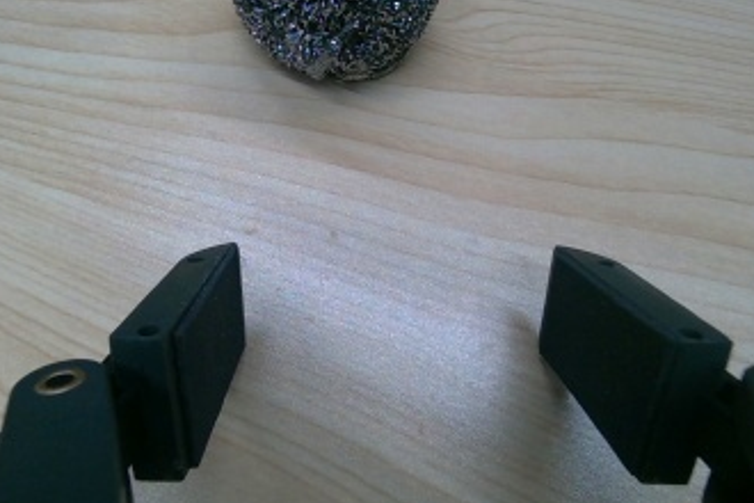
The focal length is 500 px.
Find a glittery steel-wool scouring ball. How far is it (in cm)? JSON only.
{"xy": [339, 33], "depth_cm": 12.2}
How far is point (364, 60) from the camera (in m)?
0.130
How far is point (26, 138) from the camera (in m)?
0.132
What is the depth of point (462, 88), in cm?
14.2
